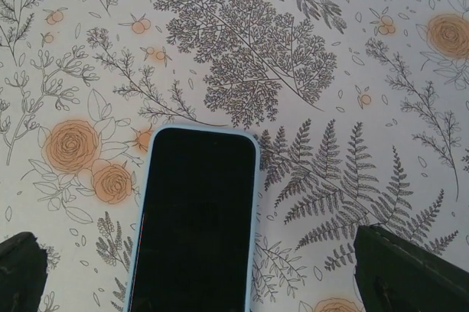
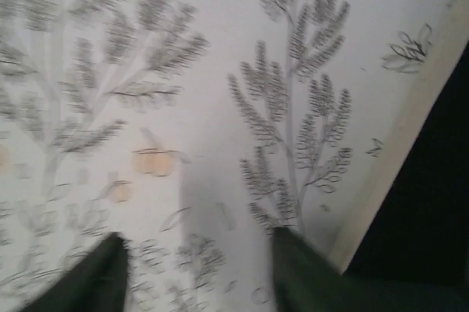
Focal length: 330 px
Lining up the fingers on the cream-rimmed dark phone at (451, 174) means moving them eight centimetres right and two centimetres up.
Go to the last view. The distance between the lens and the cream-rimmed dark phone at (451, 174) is ten centimetres.
